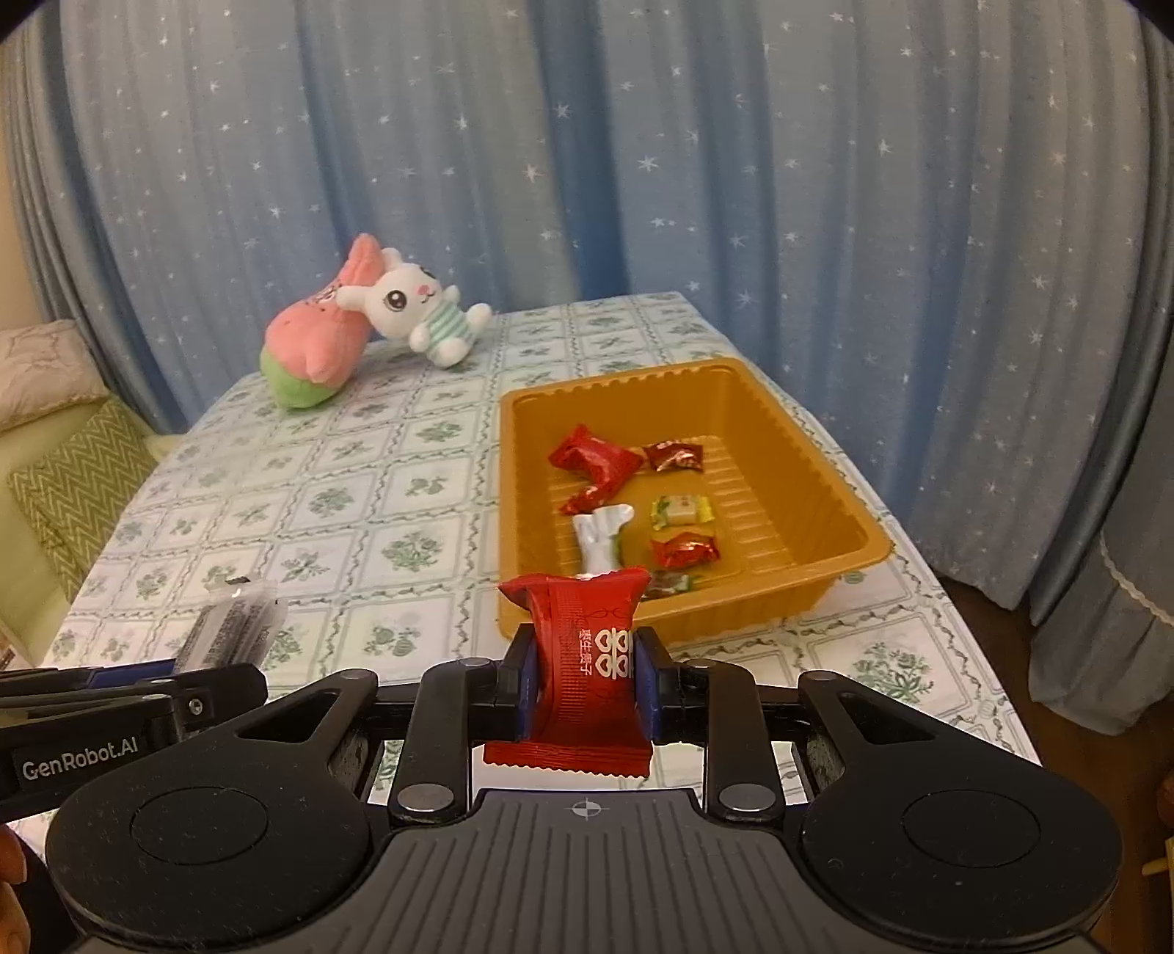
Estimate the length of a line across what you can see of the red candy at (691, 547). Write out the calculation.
True size ≈ 4.1 cm
Endpoints: (654, 557), (715, 542)
Apparent size = √((715 − 654)² + (557 − 542)²) = 63 px
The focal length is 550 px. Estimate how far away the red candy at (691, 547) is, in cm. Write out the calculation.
Depth = focal length × true size ÷ apparent size = 550 × 4.1 ÷ 63 = 35.8 cm
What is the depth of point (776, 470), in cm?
38.4
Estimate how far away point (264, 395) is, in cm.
74.2
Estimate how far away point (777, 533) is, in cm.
37.7
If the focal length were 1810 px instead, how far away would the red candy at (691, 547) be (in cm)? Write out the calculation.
Depth = focal length × true size ÷ apparent size = 1810 × 4.1 ÷ 63 = 117.8 cm
